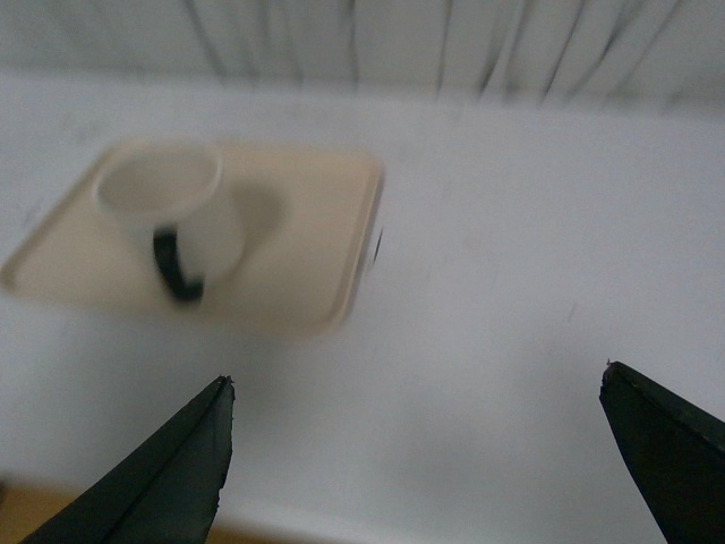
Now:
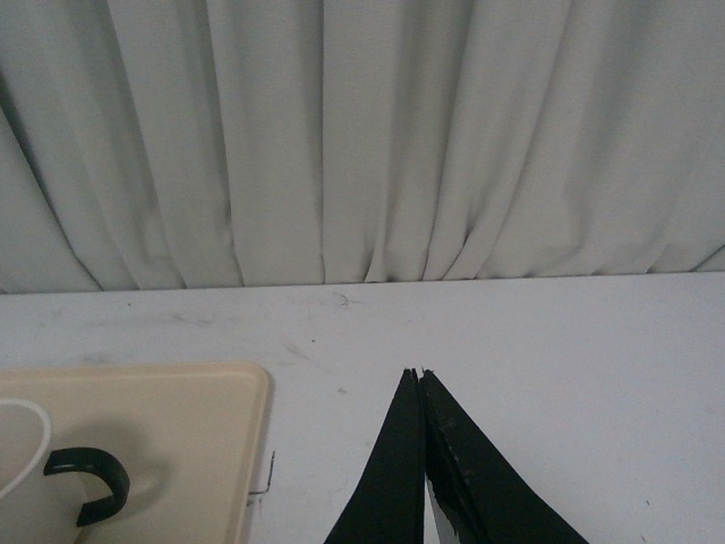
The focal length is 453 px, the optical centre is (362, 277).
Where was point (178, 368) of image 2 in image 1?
[299, 151]
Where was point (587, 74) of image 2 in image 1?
out of view
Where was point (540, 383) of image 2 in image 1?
[654, 208]
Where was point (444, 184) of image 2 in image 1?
out of view
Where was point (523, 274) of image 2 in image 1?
[669, 93]
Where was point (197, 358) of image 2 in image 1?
[316, 145]
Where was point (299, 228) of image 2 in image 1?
[425, 18]
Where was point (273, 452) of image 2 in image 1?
[382, 230]
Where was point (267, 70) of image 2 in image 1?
out of view
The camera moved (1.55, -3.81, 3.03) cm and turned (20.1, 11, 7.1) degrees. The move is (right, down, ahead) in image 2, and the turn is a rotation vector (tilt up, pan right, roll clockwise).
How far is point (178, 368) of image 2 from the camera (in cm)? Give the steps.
Match in image 1: (299, 151)
Lens distortion: small
Without the rotation = (299, 151) rotated by (-20.1, -11, -7.1) degrees = (204, 325)
Disparity in y = 325 − 368 = -43 px
Pixels from centre = 325 − 277 = 48 px
Depth = (focal length × move down − pixels from centre × move ahead) / disparity = (453 × (-3.81) − 48 × 3.03) / (-43) = (-1725.93 − 145.44) / (-43) = -1871.37 / (-43) = 43.5 cm
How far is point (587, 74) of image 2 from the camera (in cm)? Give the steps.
Match in image 1: out of view, so can't triangulate
Depth ≈ 41.0 cm
